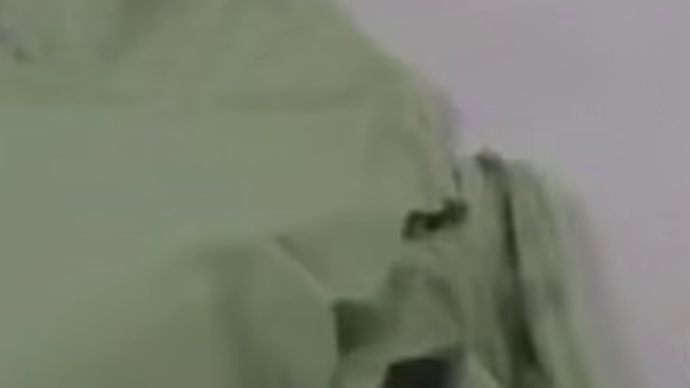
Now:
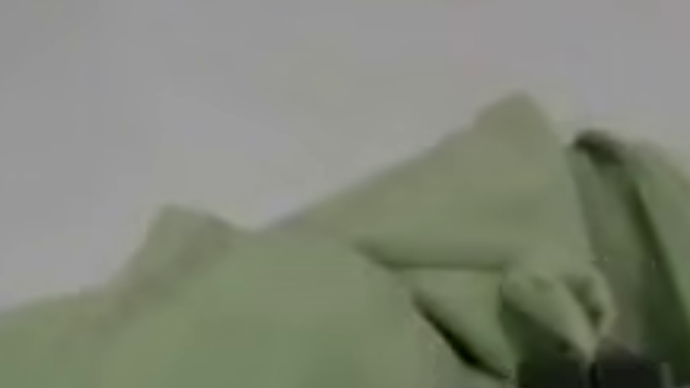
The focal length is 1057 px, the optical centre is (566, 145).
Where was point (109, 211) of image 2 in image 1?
[32, 153]
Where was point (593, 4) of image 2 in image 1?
[444, 40]
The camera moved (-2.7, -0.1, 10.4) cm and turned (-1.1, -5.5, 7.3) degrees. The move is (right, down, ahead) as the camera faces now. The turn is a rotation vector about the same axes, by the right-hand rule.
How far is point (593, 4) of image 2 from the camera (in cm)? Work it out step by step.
Match in image 1: (444, 40)
Lens distortion: small
Without the rotation = (444, 40) rotated by (1.1, 5.5, -7.3) degrees = (532, 30)
Shift in x = 532 - 593 = -61 px
Pixels from centre = 532 - 566 = -34 px
Depth = (focal length * move right - pixels from centre * move ahead) / shift = (1057 * (-2.7) - (-34) * 10.4) / (-61) = (-2853.9 - (-353.6)) / (-61) = -2500.3 / (-61) = 41.0 cm
